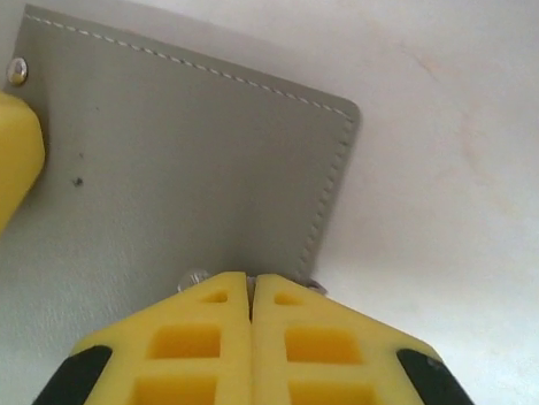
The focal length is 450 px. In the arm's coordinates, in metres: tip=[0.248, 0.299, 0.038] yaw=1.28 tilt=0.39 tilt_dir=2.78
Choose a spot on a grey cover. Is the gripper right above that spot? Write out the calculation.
Grey cover: pixel (192, 160)
Spot straight below the gripper: (251, 269)
Error right in the image ~ -0.014 m
Error up in the image ~ 0.027 m
Image right, in the arm's axes = (cos(yaw), sin(yaw)) = (cos(1.28), sin(1.28)) = (0.287, 0.958)
Image up, in the arm's axes = (-sin(yaw), cos(yaw)) = (-0.958, 0.287)
Move = error right * image right + error up * image up = -0.014 * (0.287, 0.958) + 0.027 * (-0.958, 0.287) = (-0.030, -0.006) m
Goal = tip + move = (0.248, 0.299) + (-0.030, -0.006) = (0.218, 0.293) m
Length of the move = sqrt((-0.030)**2 + (-0.006)**2) = 0.031 m
Lined up (within 0.02 m)? 0.031 >= 0.02, so no
